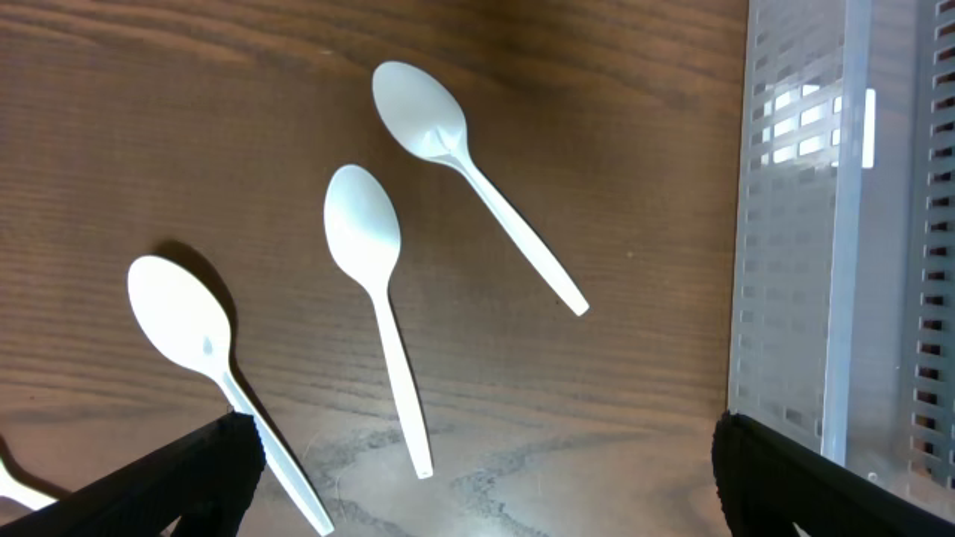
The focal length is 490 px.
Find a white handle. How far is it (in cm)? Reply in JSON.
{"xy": [399, 370], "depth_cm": 25.6}
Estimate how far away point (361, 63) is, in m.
0.251
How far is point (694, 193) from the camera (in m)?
0.268
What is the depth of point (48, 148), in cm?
23.9
